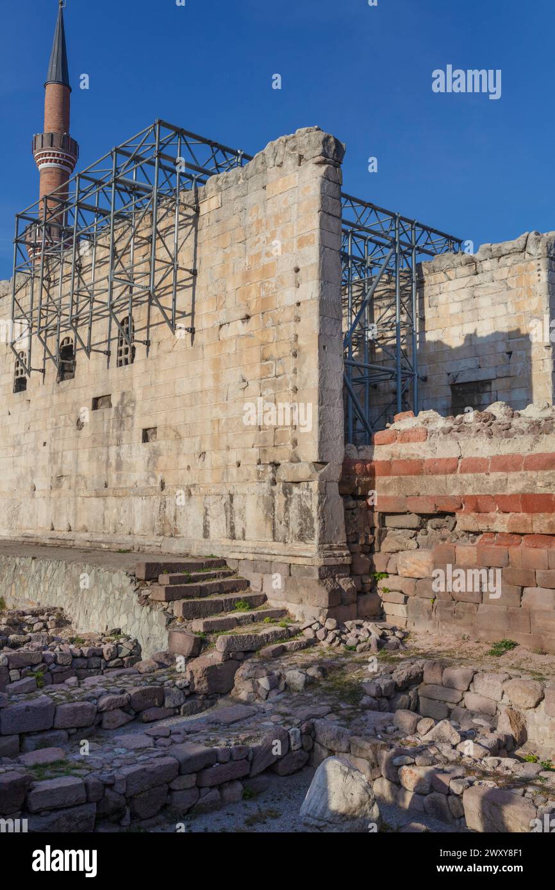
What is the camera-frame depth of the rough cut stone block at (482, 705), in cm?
709.0
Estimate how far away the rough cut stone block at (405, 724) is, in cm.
660.9
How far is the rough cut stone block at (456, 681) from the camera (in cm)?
741.8
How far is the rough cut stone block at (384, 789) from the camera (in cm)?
587.9
